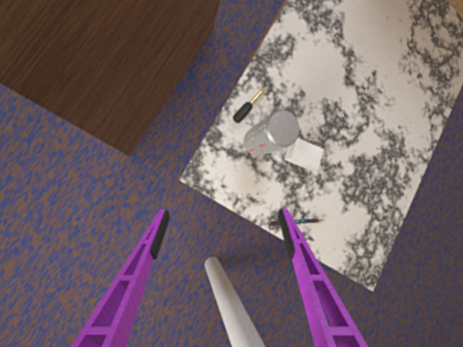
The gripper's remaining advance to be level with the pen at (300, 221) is 23.4 cm.
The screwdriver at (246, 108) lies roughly 34.9 cm from the fingertips.
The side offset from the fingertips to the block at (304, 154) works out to 17.6 cm to the right.
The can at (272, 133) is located 23.9 cm from the end effector's fingertips.
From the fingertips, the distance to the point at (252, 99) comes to 37.4 cm.
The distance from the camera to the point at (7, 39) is 27.2 cm.
